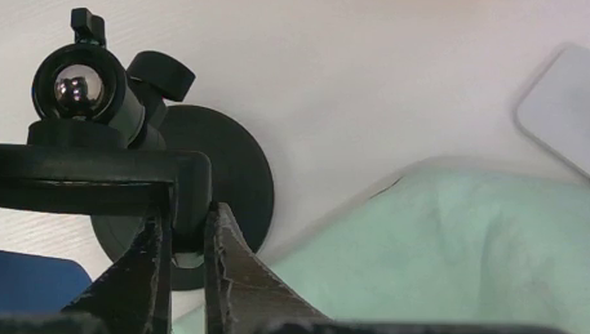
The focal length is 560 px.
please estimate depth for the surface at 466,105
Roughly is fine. 36 cm
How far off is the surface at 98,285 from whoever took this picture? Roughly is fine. 9 cm
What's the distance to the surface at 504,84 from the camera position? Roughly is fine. 36 cm
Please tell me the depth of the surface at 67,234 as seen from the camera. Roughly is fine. 33 cm
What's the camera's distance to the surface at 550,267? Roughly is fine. 29 cm
